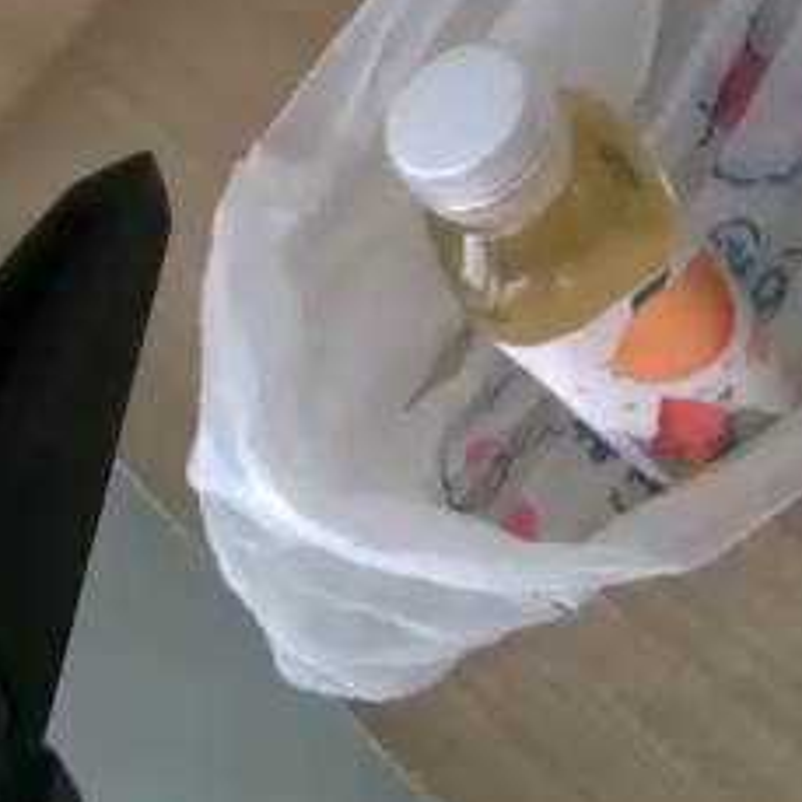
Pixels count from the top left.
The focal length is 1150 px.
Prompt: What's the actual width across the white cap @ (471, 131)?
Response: 3.6 cm

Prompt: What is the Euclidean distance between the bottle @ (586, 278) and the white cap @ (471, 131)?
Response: 4.6 cm

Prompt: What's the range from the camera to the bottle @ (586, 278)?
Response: 26.7 cm

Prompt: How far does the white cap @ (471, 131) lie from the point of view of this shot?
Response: 24.8 cm

